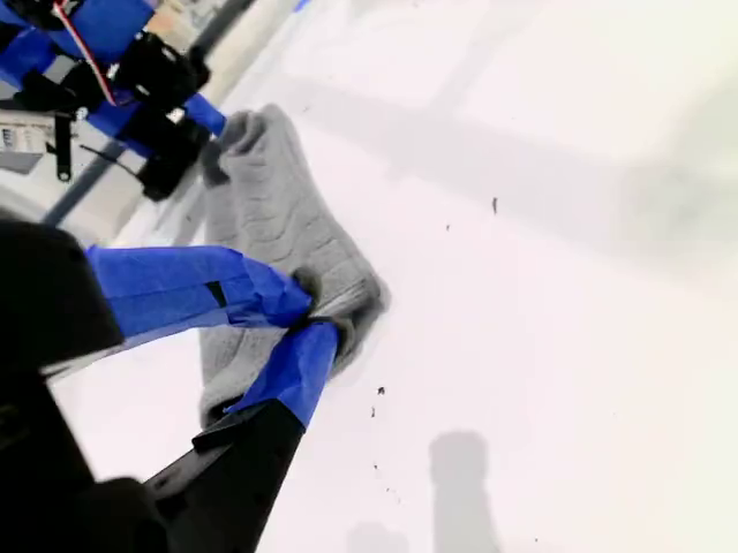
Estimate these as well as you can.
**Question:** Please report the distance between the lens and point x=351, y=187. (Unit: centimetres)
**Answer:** Roughly 28.7 centimetres.

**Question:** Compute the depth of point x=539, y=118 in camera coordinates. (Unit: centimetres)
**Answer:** Depth: 20.9 centimetres.

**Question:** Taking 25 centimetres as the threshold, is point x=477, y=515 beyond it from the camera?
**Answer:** no

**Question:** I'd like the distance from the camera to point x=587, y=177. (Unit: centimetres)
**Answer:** About 17.8 centimetres.

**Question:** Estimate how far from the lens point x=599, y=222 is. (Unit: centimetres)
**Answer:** Looks like 16.6 centimetres.

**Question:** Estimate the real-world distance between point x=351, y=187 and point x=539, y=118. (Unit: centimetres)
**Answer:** approx 11.2 centimetres

